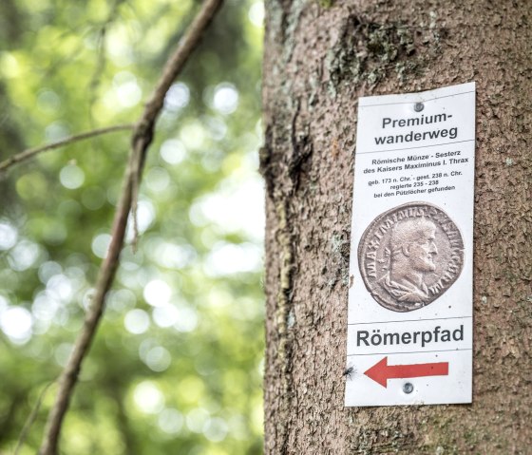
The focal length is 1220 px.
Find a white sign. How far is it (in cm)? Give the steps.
Position in the image: (413, 251)
Edges: (405, 402), (419, 94)
Apparent size = √((419 - 405)² + (402 - 94)²) = 308 px
Physical size ≈ 19.0 cm
Depth = focal length · physical size / apparent size = 1220 · 19.0 / 308 = 75.3 cm
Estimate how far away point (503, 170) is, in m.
0.755
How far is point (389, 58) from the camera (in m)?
0.805
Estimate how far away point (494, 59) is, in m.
0.787
